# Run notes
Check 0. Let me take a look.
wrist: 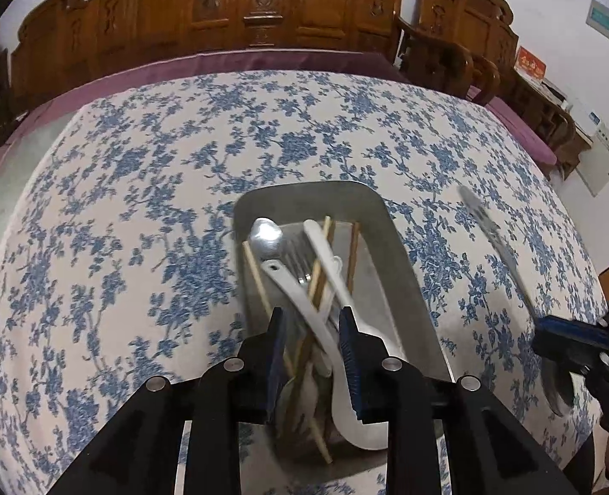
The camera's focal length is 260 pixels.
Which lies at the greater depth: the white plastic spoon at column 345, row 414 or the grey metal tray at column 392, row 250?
The grey metal tray is the farther one.
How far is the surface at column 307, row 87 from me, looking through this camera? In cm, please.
It's roughly 41.7 cm from the lens.
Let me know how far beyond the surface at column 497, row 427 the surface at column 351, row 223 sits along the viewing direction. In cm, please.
The surface at column 351, row 223 is farther by 21.3 cm.
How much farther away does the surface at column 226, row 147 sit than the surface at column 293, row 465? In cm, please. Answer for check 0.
16.7 cm, approximately.
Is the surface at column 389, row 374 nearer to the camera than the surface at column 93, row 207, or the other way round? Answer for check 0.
The surface at column 389, row 374 is nearer.
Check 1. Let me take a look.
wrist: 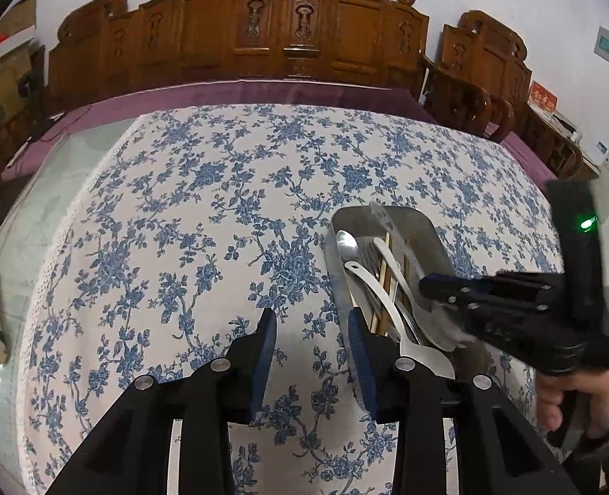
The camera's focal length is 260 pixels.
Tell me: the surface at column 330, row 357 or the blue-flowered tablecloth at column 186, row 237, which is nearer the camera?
The surface at column 330, row 357 is nearer the lens.
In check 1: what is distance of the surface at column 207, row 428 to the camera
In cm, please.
It's about 5.0 cm away.
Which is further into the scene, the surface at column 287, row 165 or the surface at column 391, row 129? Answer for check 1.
The surface at column 391, row 129 is the farther one.
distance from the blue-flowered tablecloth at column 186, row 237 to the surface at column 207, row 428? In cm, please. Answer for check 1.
About 28.3 cm.
